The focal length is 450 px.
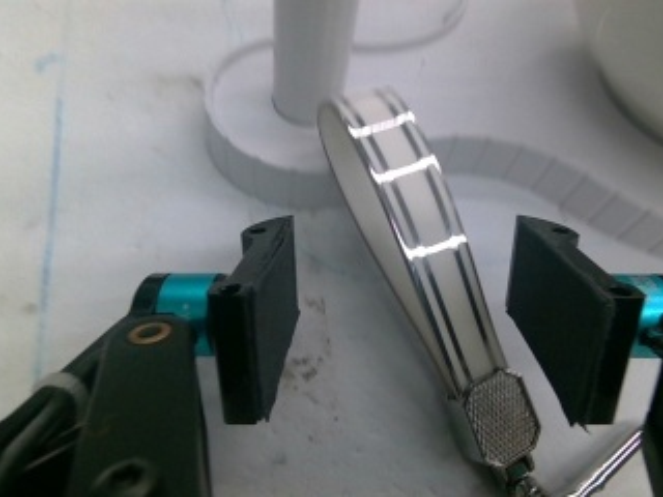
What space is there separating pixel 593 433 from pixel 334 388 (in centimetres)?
6.4

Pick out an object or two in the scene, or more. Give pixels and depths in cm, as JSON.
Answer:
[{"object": "white post", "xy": [309, 52], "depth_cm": 11.1}, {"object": "white strap", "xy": [413, 249], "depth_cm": 9.3}]

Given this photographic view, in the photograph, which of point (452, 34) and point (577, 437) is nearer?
point (577, 437)

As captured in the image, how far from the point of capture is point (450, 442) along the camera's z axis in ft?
0.33

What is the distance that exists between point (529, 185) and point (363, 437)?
3.69 inches

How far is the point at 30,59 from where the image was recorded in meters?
0.15

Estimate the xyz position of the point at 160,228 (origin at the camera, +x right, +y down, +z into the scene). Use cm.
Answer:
(-4.4, -0.5, 12.1)

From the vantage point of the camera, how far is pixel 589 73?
158mm

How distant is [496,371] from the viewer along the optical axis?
91mm

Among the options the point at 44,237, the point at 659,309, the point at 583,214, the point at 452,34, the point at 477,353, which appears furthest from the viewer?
the point at 452,34

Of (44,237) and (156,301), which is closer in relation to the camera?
(156,301)

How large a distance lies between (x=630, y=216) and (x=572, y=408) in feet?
0.27

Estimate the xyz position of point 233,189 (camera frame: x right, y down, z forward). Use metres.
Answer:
(-0.028, -0.017, 0.130)

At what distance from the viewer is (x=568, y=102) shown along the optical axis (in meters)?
0.15

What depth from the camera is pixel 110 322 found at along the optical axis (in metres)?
0.11

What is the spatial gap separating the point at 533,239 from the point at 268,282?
0.05m

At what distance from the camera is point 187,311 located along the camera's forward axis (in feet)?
0.24

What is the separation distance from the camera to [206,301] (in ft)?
0.24
